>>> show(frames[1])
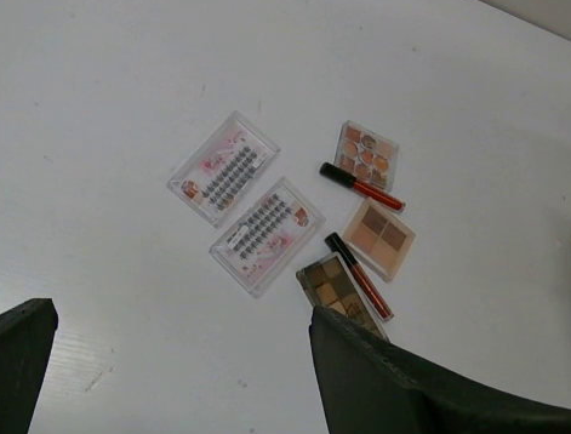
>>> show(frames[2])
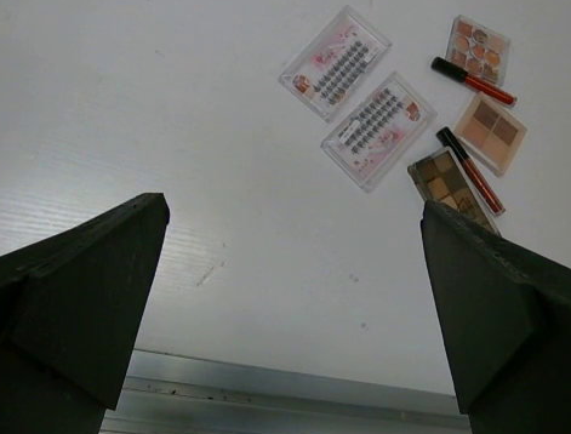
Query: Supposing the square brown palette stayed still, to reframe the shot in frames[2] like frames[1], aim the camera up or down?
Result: Up
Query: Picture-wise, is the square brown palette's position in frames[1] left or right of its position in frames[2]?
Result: Left
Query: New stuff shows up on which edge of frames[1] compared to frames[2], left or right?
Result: Right
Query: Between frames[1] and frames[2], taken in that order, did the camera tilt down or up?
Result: Down
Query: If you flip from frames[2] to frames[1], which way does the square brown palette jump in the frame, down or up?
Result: Down
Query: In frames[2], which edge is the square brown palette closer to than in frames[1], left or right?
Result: Right
